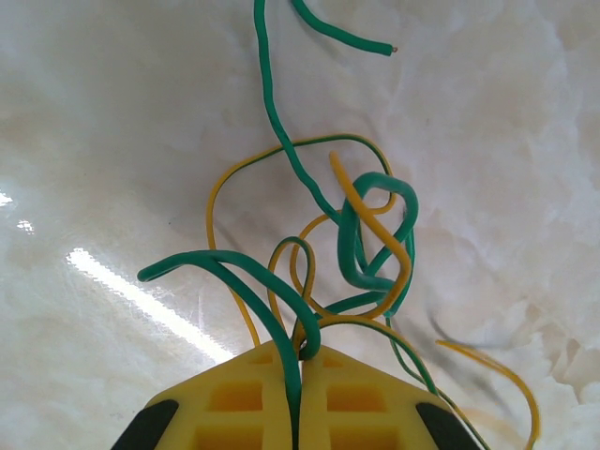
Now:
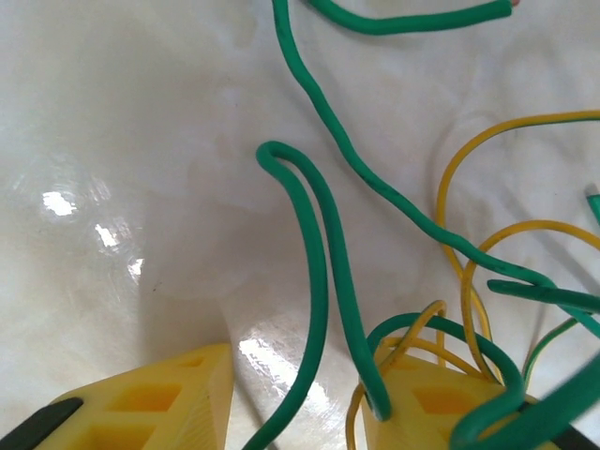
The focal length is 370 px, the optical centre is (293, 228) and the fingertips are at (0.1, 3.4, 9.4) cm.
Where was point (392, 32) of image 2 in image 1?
[330, 33]
